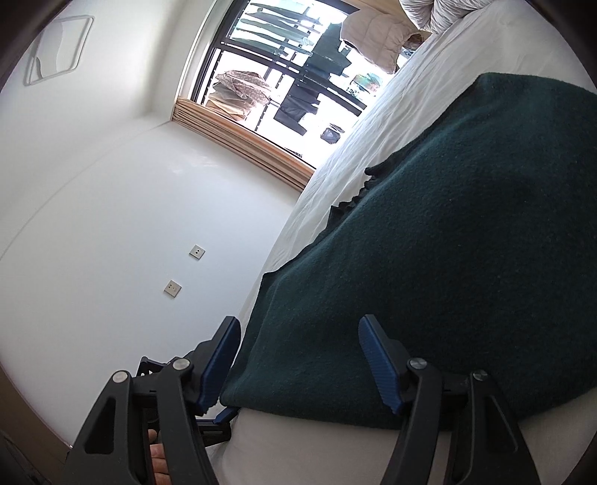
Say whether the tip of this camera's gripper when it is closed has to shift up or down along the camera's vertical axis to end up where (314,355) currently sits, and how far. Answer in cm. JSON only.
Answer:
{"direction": "down", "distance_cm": 4.0}

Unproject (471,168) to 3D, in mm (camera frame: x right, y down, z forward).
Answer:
(109, -58, 107)

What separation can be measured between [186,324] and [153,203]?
1018 mm

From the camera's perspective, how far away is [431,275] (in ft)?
0.365

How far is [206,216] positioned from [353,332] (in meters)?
1.814

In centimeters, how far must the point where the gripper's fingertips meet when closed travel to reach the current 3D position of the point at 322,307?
7.4

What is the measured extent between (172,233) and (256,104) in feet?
7.322

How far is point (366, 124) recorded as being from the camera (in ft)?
2.430

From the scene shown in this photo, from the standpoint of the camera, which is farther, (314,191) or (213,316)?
(213,316)

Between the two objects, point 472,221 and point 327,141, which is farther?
point 327,141

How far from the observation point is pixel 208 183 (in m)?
1.912

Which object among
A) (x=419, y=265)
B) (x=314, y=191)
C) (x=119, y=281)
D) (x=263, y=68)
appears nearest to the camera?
(x=419, y=265)

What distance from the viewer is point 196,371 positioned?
7.1cm

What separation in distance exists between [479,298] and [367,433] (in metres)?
0.085

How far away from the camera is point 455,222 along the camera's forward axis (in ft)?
0.357

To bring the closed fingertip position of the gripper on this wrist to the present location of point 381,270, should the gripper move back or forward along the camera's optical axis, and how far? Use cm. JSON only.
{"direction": "forward", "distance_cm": 2.6}

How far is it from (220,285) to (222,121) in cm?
183.4

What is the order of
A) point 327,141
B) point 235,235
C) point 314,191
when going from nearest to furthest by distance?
point 314,191 → point 235,235 → point 327,141

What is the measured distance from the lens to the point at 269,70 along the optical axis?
231.7 cm

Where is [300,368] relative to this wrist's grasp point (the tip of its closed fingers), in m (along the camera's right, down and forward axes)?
(-0.001, 0.054, 0.047)

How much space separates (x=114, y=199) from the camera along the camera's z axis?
136.2cm

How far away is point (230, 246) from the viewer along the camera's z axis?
170.1 centimetres

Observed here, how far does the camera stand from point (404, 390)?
6.4 centimetres

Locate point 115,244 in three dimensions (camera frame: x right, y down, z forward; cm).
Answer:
(-129.5, -10.7, 123.3)

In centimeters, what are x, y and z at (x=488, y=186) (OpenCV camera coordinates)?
(10.5, -4.0, 9.0)

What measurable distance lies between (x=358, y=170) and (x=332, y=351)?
0.381m
